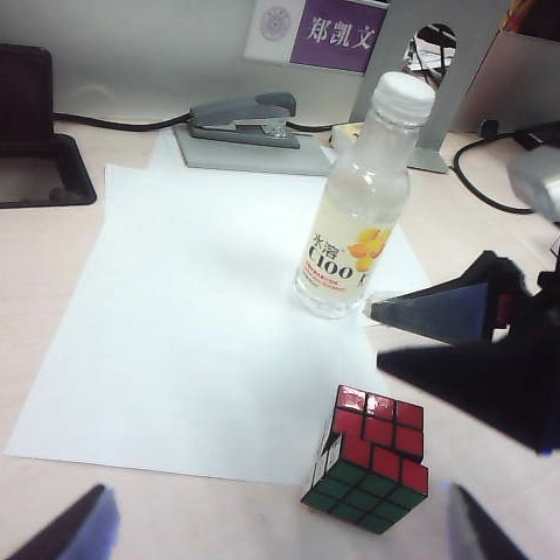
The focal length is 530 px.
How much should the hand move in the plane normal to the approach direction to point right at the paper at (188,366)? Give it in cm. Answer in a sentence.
The alignment correction needed for the paper at (188,366) in the end effector's frame is 9.5cm to the left and 16.0cm down.
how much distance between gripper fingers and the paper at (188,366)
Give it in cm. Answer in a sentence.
The gap from the gripper tips to the paper at (188,366) is around 30.2cm.
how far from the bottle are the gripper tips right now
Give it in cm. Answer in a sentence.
The distance separating the bottle from the fingertips is 31.1cm.
